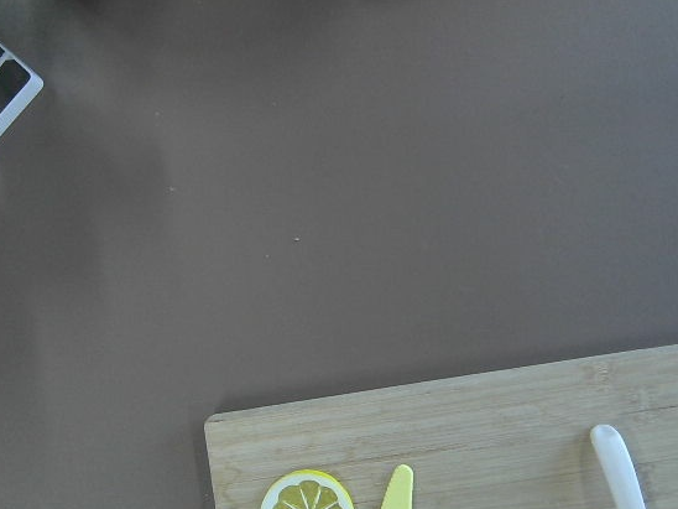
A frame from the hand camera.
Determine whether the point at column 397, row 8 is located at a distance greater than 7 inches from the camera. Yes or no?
yes

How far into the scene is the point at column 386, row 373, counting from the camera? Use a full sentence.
The depth of the point at column 386, row 373 is 14.7 inches.

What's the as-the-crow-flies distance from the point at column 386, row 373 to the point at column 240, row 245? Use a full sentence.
A string stretched from the point at column 386, row 373 to the point at column 240, row 245 would measure 5.0 inches.

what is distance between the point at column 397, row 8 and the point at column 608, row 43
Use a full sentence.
In the real scene, the point at column 397, row 8 and the point at column 608, row 43 are separated by 5.5 inches, point to point.

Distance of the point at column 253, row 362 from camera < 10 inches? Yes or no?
no

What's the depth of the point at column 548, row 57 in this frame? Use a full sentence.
The estimated depth of the point at column 548, row 57 from the camera is 15.1 inches.

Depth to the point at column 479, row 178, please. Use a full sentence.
The point at column 479, row 178 appears at a camera distance of 14.9 inches.

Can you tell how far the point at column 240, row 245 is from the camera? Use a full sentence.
The distance from the camera to the point at column 240, row 245 is 15.0 inches.

